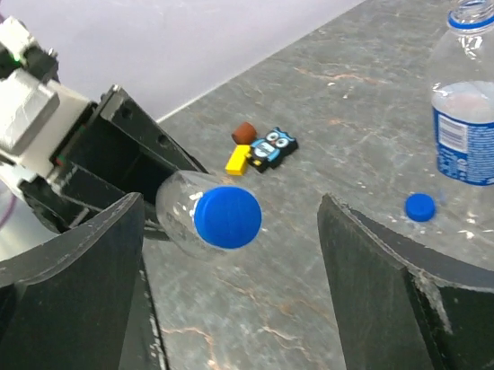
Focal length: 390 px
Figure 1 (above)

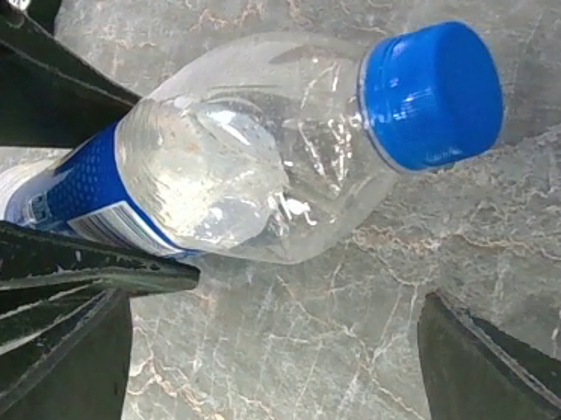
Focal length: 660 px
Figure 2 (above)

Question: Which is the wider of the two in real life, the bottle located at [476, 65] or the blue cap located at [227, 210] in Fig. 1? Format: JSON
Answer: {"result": "bottle"}

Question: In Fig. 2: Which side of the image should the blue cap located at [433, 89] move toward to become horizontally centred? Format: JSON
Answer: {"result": "left"}

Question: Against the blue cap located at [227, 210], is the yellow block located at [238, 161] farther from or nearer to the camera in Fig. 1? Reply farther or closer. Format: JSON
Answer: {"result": "farther"}

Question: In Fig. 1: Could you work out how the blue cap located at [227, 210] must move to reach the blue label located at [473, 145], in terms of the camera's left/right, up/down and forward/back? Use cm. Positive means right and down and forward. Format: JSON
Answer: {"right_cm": 19.7, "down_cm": -3.4, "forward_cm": 13.2}

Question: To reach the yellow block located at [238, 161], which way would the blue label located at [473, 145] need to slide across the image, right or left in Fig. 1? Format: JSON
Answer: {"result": "left"}

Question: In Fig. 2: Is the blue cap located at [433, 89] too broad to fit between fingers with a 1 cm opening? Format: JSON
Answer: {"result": true}

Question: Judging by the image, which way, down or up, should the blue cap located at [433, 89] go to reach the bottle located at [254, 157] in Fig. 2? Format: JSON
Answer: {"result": "down"}

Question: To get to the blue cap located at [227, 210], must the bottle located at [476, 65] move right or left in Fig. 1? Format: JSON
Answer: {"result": "left"}

